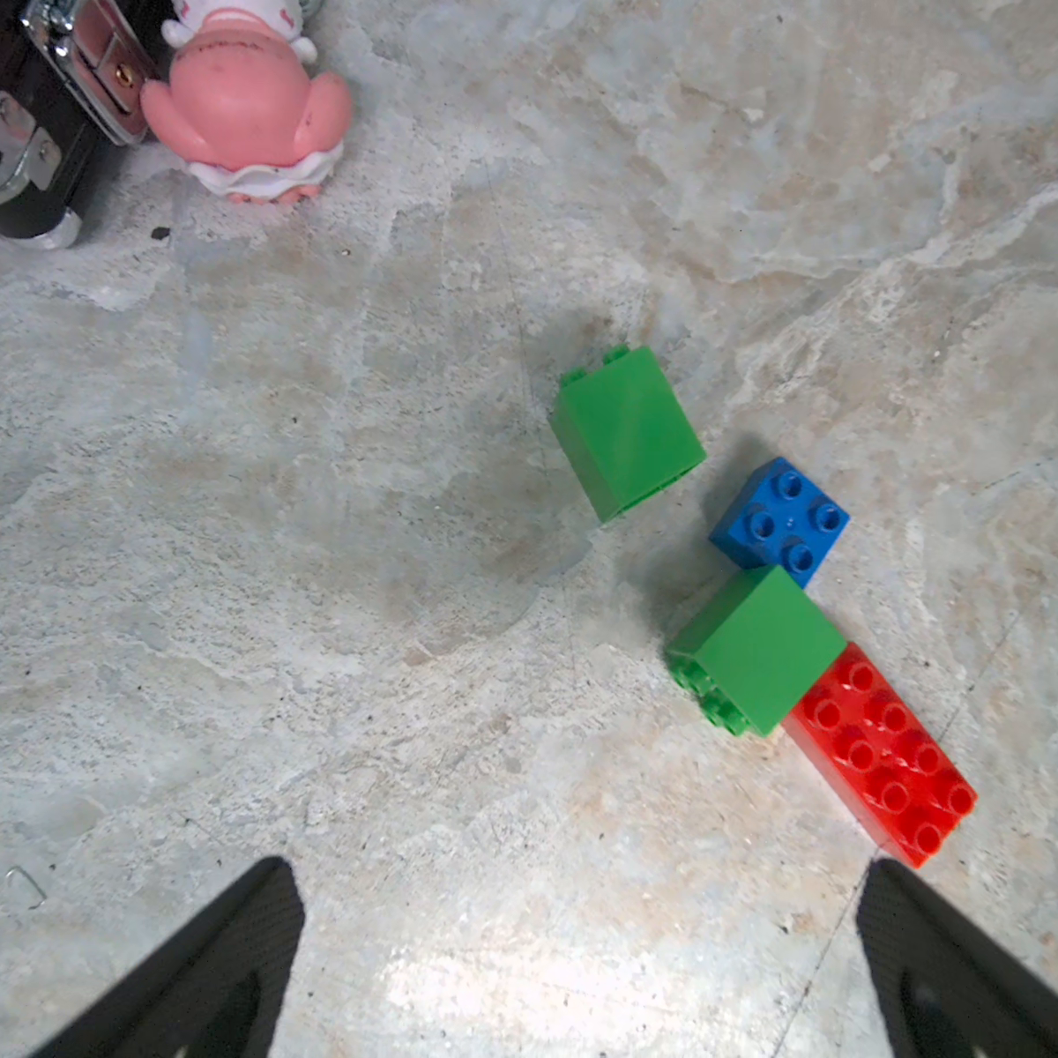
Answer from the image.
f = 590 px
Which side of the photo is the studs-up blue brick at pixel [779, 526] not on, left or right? left
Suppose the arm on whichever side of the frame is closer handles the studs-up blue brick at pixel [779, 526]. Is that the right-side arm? yes
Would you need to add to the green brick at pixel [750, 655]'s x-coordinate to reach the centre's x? no
